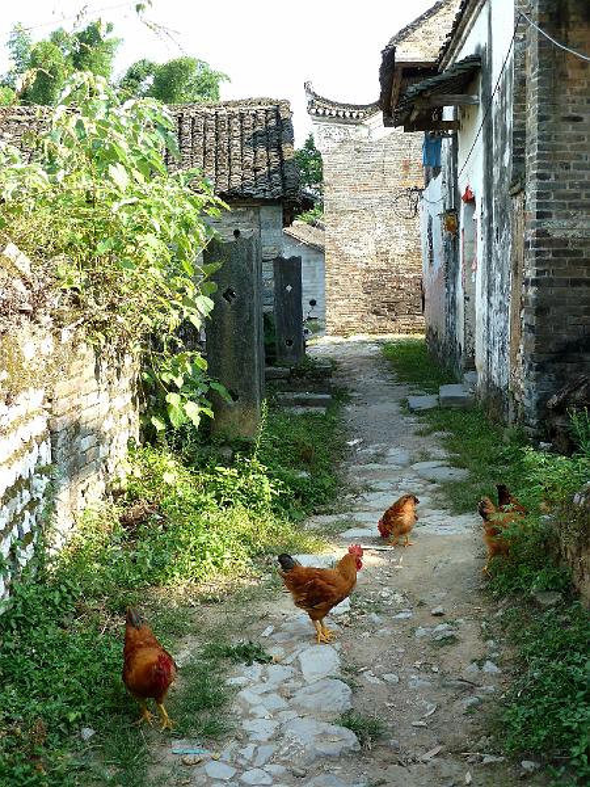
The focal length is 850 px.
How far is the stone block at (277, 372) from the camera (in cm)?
1273.4
